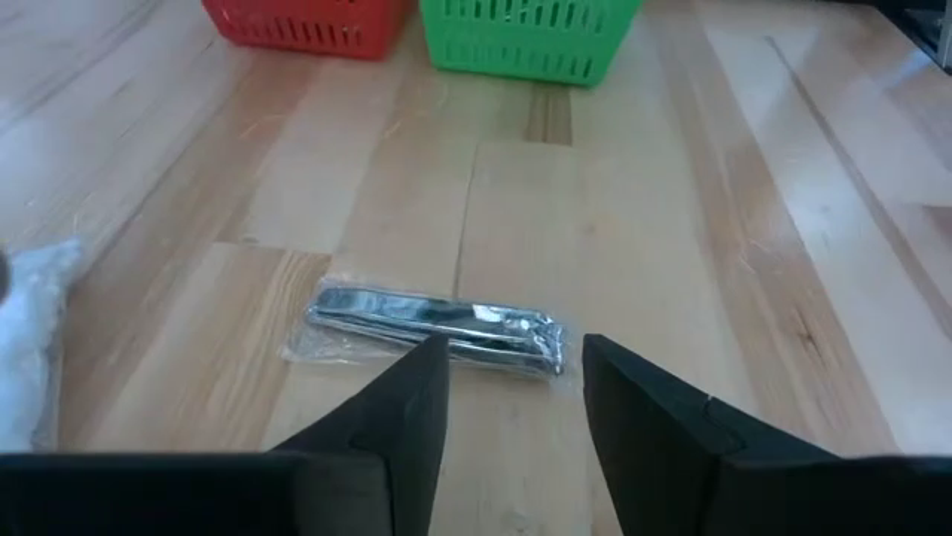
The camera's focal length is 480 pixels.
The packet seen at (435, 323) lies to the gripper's left.
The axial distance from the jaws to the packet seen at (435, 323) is thirty-five millimetres.
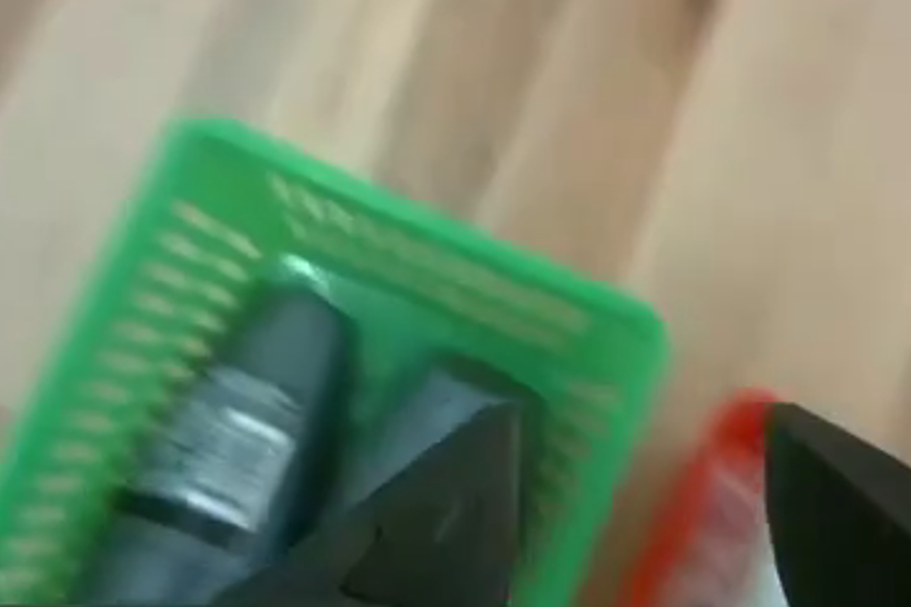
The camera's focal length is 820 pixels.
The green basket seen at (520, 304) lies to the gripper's left.
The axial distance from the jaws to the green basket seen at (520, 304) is eighty-four millimetres.
